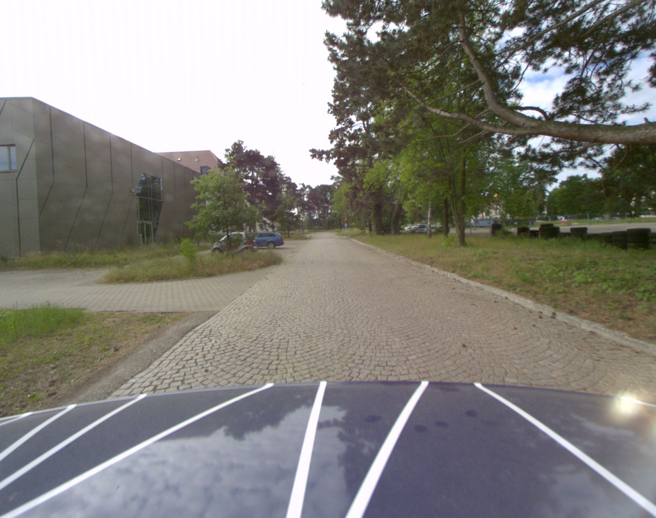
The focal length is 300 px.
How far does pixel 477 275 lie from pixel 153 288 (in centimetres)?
973

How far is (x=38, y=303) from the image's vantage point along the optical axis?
770cm

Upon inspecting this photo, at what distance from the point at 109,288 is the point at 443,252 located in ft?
41.6

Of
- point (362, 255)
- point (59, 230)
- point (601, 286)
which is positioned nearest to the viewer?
point (601, 286)

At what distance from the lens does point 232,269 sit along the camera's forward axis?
11.9 m

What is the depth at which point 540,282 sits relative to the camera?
7.11 m

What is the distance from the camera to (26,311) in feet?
22.7

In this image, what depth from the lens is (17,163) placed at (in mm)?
20499

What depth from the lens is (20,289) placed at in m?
9.84

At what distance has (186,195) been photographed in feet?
124

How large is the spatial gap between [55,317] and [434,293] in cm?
799

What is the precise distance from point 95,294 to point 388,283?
8.45 metres

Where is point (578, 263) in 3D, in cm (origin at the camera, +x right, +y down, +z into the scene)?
(706, 10, 864)

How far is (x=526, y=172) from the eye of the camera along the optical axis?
12550mm

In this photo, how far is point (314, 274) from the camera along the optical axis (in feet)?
36.2

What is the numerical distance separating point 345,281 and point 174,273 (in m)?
6.15

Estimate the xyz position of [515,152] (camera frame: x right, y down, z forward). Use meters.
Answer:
(7.95, -4.53, 12.50)

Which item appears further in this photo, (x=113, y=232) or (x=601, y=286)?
(x=113, y=232)

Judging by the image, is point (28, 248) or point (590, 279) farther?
point (28, 248)

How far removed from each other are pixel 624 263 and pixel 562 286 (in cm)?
406

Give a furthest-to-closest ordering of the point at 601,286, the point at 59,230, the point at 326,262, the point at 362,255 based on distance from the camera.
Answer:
the point at 59,230, the point at 362,255, the point at 326,262, the point at 601,286

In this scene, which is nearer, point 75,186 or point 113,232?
point 75,186

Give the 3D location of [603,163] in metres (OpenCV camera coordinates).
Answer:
(9.94, -3.46, 10.70)
